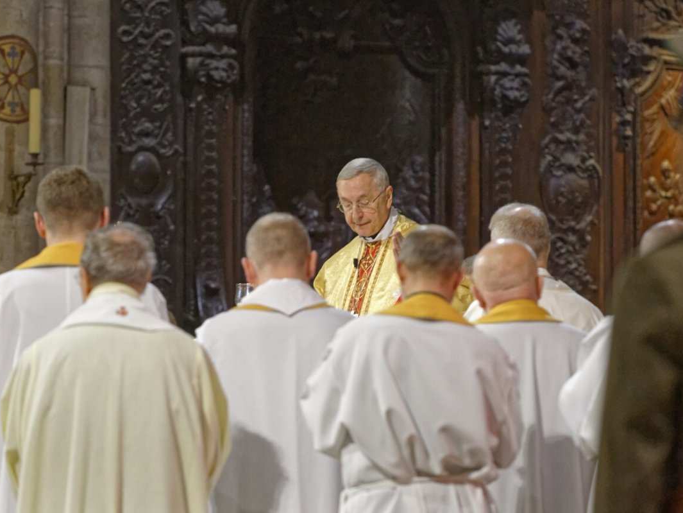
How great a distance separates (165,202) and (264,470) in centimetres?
703

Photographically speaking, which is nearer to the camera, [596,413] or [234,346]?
[596,413]

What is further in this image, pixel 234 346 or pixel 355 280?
pixel 355 280

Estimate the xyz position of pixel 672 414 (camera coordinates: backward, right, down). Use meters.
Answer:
(-3.80, 0.50, 0.24)

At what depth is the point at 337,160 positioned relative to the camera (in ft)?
57.9

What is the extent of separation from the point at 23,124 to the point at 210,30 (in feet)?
4.50

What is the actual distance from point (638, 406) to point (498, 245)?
204 inches

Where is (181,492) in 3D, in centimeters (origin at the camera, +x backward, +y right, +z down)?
(-823, -52, 76)

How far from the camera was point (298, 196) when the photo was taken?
57.3 ft

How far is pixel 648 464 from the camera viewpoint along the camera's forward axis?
148 inches

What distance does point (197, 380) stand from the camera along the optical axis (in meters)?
8.08

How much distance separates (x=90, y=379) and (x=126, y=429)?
23 cm

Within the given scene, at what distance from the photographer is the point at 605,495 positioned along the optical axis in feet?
12.6

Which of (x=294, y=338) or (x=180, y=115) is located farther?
(x=180, y=115)

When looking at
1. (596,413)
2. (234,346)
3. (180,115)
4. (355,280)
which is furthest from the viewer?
(180,115)

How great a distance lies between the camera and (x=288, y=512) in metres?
9.37

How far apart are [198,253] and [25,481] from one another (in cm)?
822

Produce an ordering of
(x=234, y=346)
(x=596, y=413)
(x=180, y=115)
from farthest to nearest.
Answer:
(x=180, y=115) → (x=234, y=346) → (x=596, y=413)

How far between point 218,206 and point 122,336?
8.43m

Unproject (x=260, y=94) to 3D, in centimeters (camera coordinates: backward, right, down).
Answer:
(-1738, -55, -111)

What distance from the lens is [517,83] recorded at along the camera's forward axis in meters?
17.5

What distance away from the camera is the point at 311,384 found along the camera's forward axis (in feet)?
26.2

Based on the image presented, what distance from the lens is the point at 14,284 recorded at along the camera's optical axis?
944 centimetres
